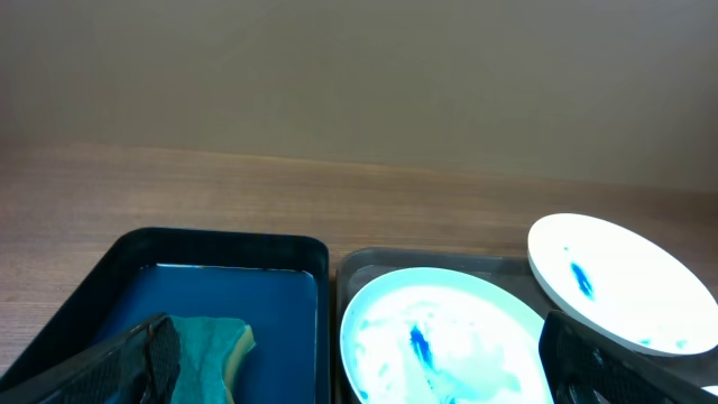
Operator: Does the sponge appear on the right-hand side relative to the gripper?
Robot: No.
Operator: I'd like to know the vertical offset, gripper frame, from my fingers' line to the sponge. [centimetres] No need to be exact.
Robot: Looks like 12cm down.
